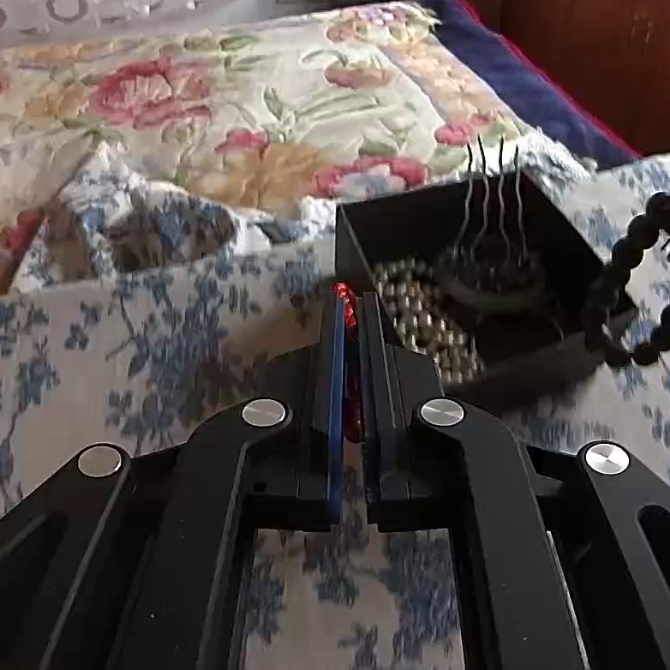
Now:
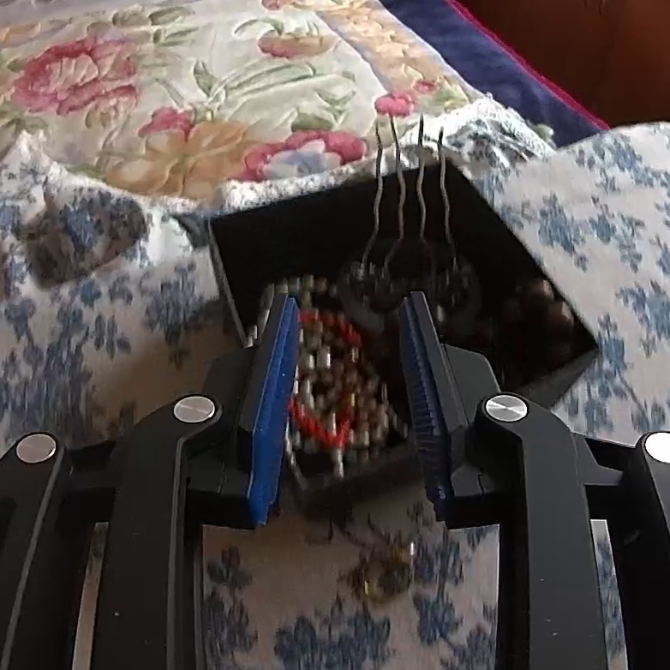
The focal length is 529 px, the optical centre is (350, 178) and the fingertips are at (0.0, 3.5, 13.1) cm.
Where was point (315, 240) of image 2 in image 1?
[414, 229]
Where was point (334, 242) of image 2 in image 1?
[431, 230]
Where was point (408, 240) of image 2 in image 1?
[490, 231]
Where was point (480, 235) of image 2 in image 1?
[548, 230]
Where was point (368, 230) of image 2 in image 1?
[460, 221]
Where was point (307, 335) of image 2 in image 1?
[412, 303]
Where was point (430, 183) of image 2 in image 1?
[507, 187]
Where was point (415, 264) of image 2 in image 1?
[495, 251]
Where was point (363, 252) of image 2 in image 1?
[456, 238]
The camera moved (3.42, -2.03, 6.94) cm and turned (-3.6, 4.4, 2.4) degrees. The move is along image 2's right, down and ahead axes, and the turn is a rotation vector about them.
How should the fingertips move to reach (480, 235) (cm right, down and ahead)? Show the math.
Match in image 1: (548, 230)
Lens distortion: small
With the camera's turn undone = (548, 230) rotated by (3.6, -4.4, -2.4) degrees = (504, 188)
Disparity in y = 188 - 235 = -47 px
Pixels from centre = 188 - 178 = 10 px
Depth = (focal length * move down - pixels from centre * move ahead) / disparity = (529 * (-2.03) - 10 * 6.94) / (-47) = (-1073.87 - 69.4) / (-47) = -1143.27 / (-47) = 24.3 cm
Right of the camera ≈ 6.1 cm
Down from the camera ≈ 2.7 cm
From the fingertips = (right, down, depth) - fingertips = (6.1, 2.7, 24.3) - (0.0, 3.5, 13.1) = (6.1, -0.8, 11.2) cm
If I closed now, would that point be between the fingertips? no
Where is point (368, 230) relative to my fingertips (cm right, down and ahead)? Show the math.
Match in image 1: (460, 221)
Lens distortion: small
With the camera's turn undone = (460, 221) rotated by (3.6, -4.4, -2.4) degrees = (419, 184)
Disparity in x = 419 - 368 = 51 px
Pixels from centre = 419 - 350 = 69 px
Depth = (focal length * move right - pixels from centre * move ahead) / disparity = (529 * 3.42 - 69 * 6.94) / 51 = (1809.18 - 478.86) / 51 = 1330.32 / 51 = 26.1 cm
Right of the camera = (x - centre x) * depth / focal length = (368 - 350) * 26.1 / 529 = 0.9 cm
Down from the camera = (y - centre y) * depth / focal length = (230 - 178) * 26.1 / 529 = 2.6 cm
From the fingertips = (right, down, depth) - fingertips = (0.9, 2.6, 26.1) - (0.0, 3.5, 13.1) = (0.9, -0.9, 13.0) cm
If I closed now, would that point be between the fingertips? no
